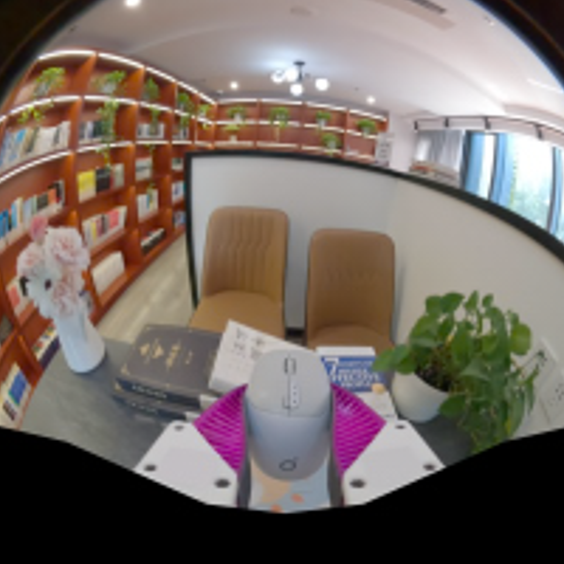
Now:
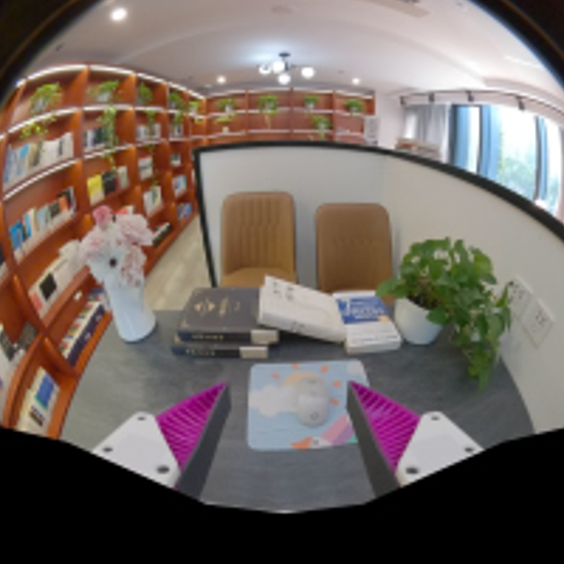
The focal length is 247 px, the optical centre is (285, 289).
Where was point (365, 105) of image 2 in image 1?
[377, 126]
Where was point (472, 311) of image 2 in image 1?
[496, 396]
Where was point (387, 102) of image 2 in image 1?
[401, 125]
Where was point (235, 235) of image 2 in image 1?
[219, 253]
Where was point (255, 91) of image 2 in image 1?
[267, 101]
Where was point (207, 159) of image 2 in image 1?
[199, 165]
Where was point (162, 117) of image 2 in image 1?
[167, 116]
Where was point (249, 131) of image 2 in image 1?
[257, 142]
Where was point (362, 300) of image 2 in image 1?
[353, 359]
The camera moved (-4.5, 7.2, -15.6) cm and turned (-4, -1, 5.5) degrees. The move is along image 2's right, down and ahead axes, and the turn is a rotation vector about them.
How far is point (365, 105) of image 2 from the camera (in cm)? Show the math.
In image 1: (377, 126)
Lens distortion: too large to triangulate
Depth ~ 333.7 cm
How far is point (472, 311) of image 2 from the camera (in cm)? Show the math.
In image 1: (496, 396)
Lens distortion: too large to triangulate
Depth ~ 42.5 cm
